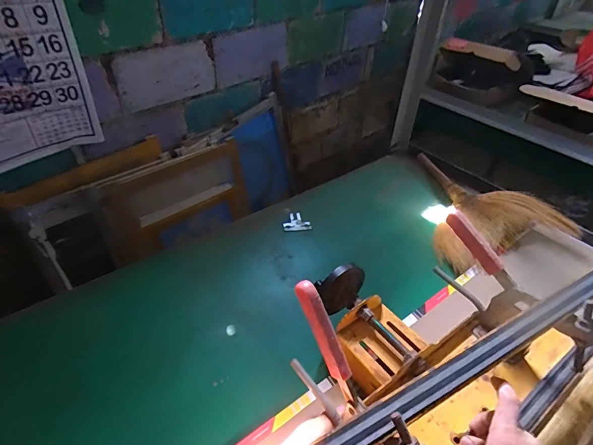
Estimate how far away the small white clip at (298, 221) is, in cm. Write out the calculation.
Edges: (282, 224), (311, 224)
Physical span ≈ 6.9 cm
Apparent span = 311 − 282 = 29 px
Focal length ≈ 370 px
Distance from the camera = focal length × physical span / apparent span = 370 × 6.9 / 29 = 88.0 cm
